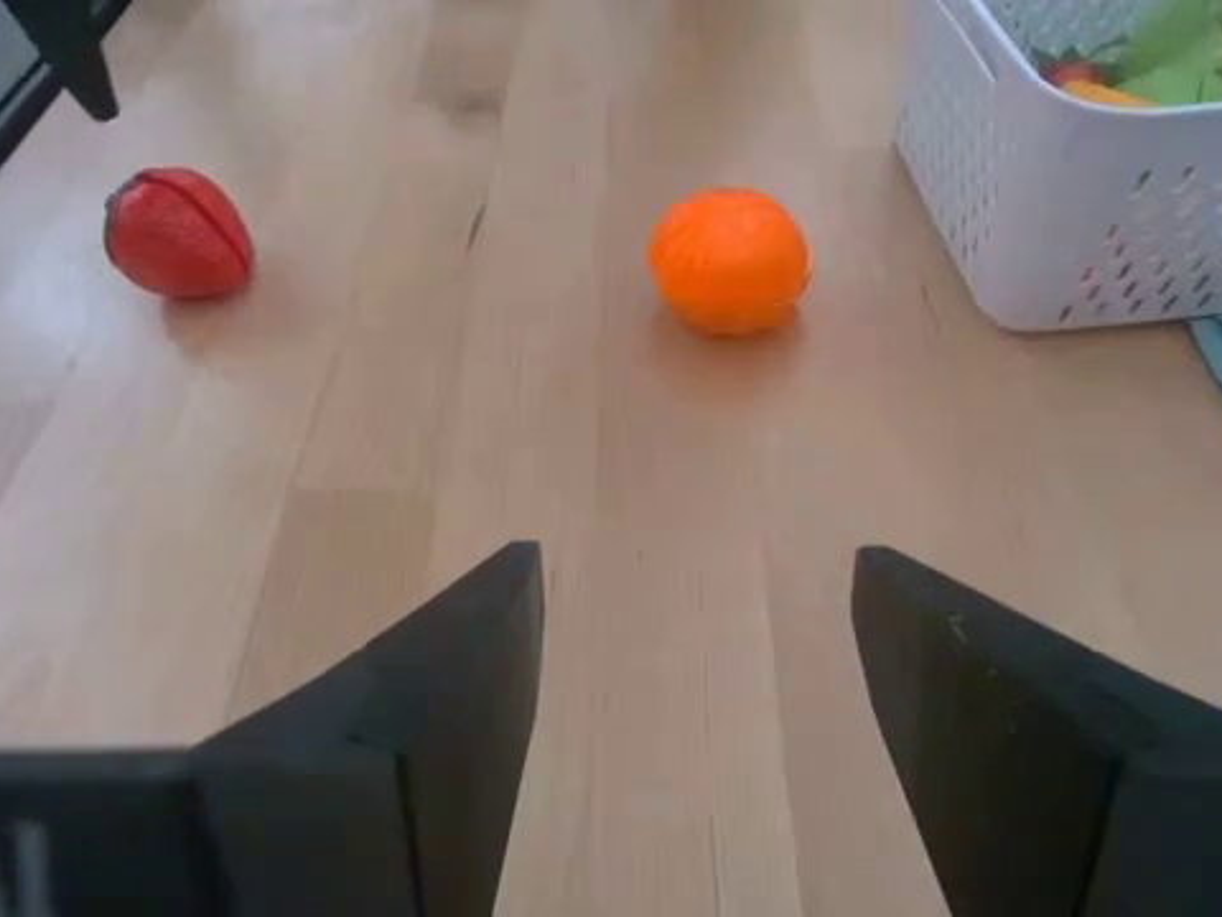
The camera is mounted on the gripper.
<question>Tell me the width of the orange fruit at (x=729, y=258) in the real world. Answer in centimeters. A rough figure will do.</question>
<answer>5</answer>
